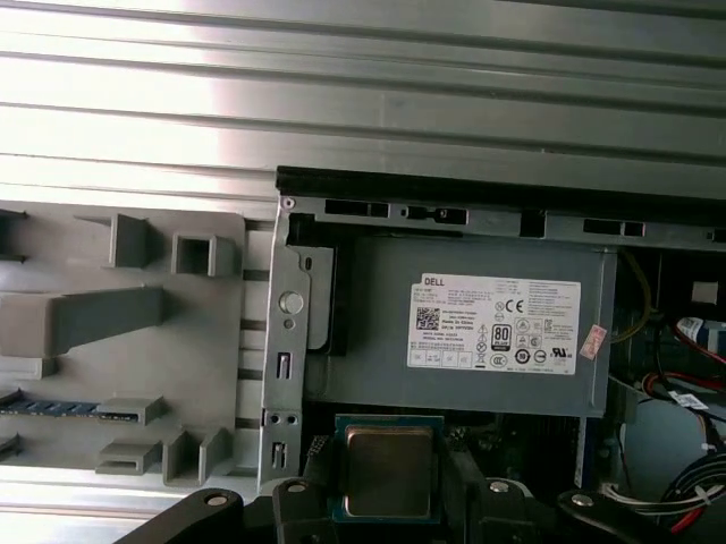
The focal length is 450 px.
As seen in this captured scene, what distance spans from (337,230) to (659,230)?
0.14 metres

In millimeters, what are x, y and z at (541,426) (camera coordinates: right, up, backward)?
(139, -115, -345)

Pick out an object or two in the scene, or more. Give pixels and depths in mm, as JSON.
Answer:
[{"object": "cpu", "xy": [389, 469], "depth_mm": 151}]

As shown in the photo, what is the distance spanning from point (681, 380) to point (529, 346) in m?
0.18

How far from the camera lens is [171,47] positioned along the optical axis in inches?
13.94

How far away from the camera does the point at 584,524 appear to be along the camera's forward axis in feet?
0.33

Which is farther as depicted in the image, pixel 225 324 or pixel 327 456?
pixel 225 324

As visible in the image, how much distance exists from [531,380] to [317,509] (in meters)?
0.14

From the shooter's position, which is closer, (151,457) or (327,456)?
(327,456)

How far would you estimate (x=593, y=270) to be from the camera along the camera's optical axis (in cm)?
20.4

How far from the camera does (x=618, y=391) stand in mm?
350

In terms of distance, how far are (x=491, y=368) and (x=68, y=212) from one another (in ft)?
1.10

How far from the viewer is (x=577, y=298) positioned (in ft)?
0.67

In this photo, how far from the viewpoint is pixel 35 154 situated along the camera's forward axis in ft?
1.16

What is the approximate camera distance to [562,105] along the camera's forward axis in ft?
1.18

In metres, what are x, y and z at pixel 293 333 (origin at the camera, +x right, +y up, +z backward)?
(-0.028, -0.023, -0.188)

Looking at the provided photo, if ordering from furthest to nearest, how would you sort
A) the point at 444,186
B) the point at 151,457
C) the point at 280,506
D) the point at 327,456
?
the point at 151,457 > the point at 444,186 > the point at 327,456 > the point at 280,506

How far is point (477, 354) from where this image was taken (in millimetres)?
203
